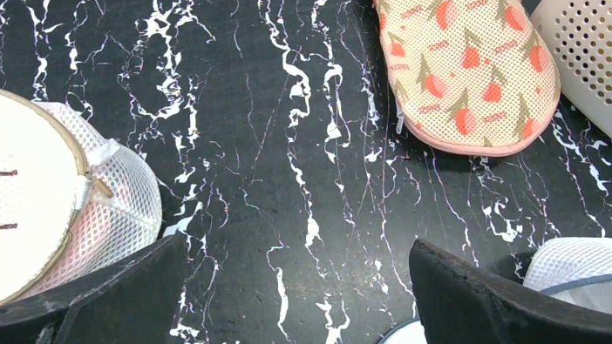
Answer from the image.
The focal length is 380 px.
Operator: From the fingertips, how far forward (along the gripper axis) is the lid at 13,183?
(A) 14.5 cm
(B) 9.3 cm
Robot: B
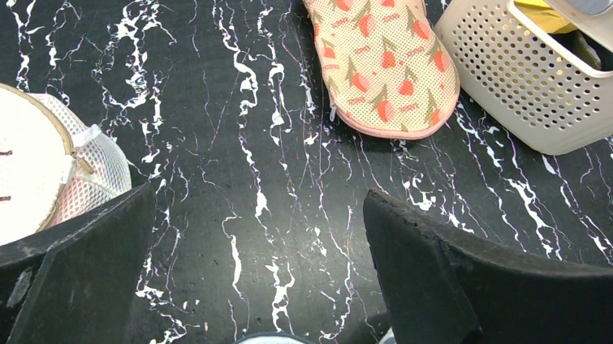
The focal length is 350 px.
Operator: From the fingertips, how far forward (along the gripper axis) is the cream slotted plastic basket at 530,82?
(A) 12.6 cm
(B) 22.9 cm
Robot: B
